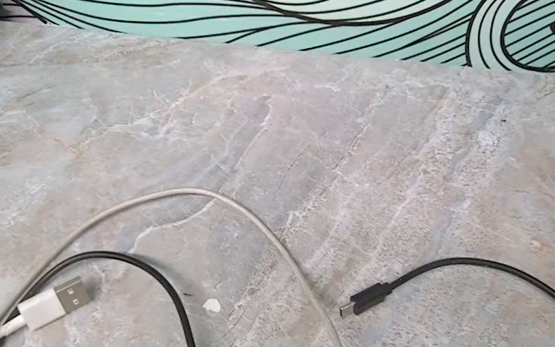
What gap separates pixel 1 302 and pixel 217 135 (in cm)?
15.9

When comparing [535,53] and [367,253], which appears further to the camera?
[535,53]

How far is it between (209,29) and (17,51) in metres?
0.164

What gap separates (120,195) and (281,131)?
0.114 metres

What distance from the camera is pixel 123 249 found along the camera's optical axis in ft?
0.805

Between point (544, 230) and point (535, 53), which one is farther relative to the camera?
point (535, 53)

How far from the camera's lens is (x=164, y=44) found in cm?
40.6

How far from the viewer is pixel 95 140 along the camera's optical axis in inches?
12.21

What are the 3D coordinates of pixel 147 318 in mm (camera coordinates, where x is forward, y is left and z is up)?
(215, 61, -64)

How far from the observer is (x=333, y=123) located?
337 mm

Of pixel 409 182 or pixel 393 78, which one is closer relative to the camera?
pixel 409 182

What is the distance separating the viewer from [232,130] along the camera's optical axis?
0.326 metres

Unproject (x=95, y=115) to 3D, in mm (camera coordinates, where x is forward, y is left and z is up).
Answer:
(331, 126, 36)

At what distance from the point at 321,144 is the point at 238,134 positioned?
0.055m

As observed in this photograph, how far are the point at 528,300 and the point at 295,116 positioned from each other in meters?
0.180

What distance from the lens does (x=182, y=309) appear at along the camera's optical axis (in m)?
0.205

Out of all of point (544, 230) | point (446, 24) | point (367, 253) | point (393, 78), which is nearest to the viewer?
point (367, 253)

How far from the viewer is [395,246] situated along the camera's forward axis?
0.256m

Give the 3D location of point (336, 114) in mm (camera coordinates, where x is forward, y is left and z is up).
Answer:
(344, -41, 36)

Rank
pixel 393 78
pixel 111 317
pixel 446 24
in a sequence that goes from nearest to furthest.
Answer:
pixel 111 317
pixel 393 78
pixel 446 24

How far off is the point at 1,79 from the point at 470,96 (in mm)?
350

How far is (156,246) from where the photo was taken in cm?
24.7

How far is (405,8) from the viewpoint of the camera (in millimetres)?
437
